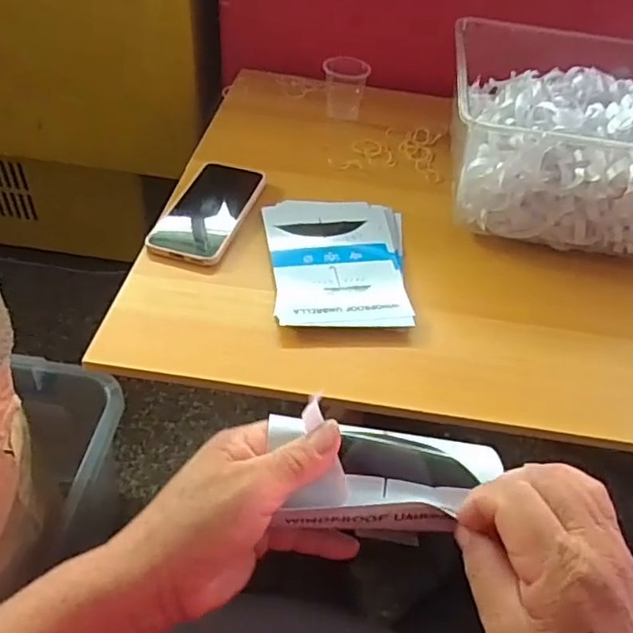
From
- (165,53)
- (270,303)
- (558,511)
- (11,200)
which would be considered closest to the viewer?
(558,511)

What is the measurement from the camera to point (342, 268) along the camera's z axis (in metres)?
0.573

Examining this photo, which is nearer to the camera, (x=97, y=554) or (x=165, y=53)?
(x=97, y=554)

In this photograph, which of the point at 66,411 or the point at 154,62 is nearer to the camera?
the point at 66,411

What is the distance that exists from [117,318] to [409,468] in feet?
1.065

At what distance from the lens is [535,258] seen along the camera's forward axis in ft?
2.270

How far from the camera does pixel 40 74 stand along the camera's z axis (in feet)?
3.342

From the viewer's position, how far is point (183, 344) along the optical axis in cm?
50.9

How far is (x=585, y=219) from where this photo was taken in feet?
1.925

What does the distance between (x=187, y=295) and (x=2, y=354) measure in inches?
6.87

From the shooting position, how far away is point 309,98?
864 mm

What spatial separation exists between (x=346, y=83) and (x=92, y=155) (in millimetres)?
576

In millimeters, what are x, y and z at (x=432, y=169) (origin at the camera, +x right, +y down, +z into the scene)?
(146, -185, 731)

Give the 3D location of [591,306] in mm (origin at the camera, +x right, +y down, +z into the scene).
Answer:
(318, -12, 672)

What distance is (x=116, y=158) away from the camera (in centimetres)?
111.9

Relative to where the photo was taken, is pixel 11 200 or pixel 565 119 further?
pixel 11 200

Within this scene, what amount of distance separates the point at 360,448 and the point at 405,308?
0.266m

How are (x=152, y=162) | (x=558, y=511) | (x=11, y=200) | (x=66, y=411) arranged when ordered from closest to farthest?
(x=558, y=511)
(x=66, y=411)
(x=152, y=162)
(x=11, y=200)

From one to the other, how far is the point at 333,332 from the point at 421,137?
1.279ft

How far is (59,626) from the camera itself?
0.235 metres

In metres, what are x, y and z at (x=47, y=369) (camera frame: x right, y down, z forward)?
(-0.384, 0.075, 0.843)

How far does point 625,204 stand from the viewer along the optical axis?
1.890ft

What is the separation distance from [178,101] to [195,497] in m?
0.973
